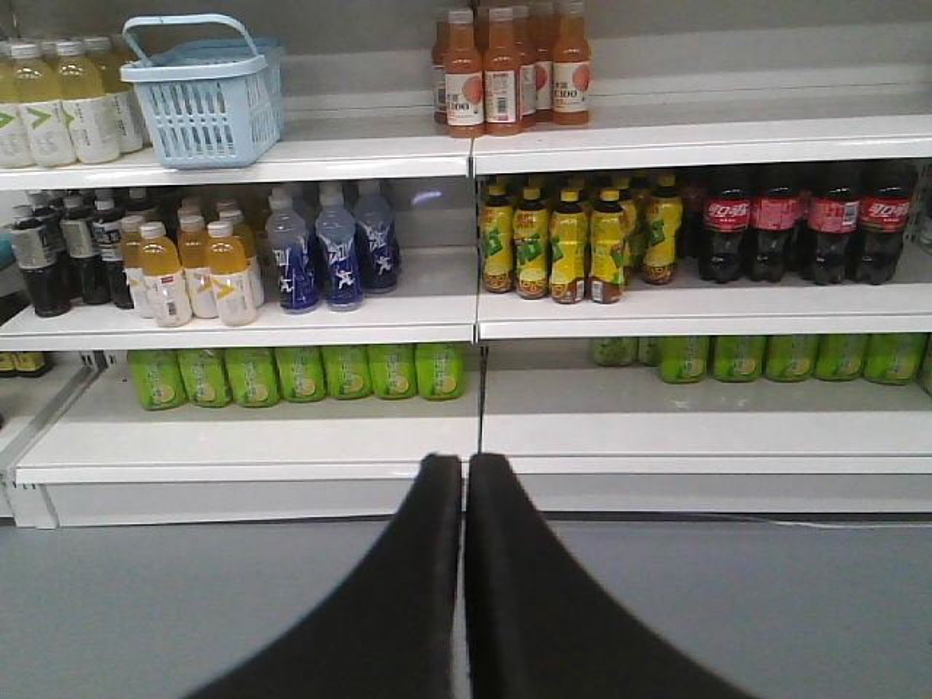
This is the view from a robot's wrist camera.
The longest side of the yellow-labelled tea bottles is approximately twenty-one centimetres.
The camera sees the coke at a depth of one hundred twenty-seven centimetres.
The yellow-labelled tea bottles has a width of six centimetres.
